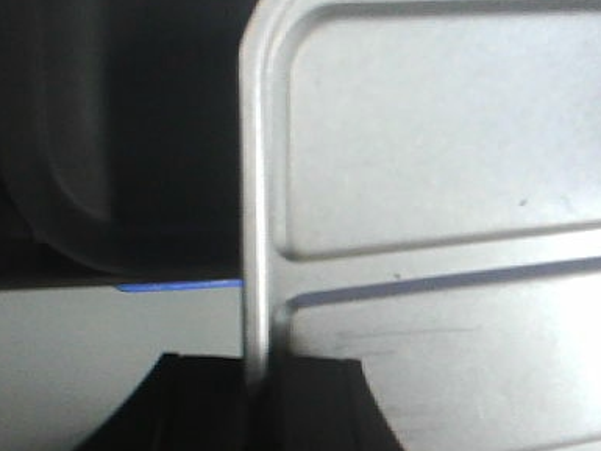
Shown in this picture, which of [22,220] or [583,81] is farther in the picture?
[22,220]

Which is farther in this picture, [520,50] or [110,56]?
[110,56]

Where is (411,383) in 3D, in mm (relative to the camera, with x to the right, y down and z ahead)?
(20, 29, 141)

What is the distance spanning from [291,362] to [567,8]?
8.3 cm

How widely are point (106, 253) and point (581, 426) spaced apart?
0.419 feet

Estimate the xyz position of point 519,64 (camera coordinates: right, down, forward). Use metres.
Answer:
(0.039, -0.028, 0.140)

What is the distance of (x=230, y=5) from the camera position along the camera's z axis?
0.23 m

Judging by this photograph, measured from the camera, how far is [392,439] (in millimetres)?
94

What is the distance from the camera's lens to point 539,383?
0.490 feet

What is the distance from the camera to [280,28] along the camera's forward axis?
12.2 centimetres

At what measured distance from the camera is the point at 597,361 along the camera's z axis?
154 mm

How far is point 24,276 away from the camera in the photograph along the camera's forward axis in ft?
0.76

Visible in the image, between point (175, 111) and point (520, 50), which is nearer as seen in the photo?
point (520, 50)

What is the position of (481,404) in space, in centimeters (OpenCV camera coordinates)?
(3.4, 3.4, 14.7)

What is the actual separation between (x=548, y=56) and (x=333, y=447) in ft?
0.29

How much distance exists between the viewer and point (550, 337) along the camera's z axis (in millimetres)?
148

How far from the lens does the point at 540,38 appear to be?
5.57 inches

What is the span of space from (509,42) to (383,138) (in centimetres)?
2.9

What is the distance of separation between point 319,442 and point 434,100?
0.226 feet

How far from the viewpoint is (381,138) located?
0.436 ft

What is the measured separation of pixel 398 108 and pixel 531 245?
3.6cm
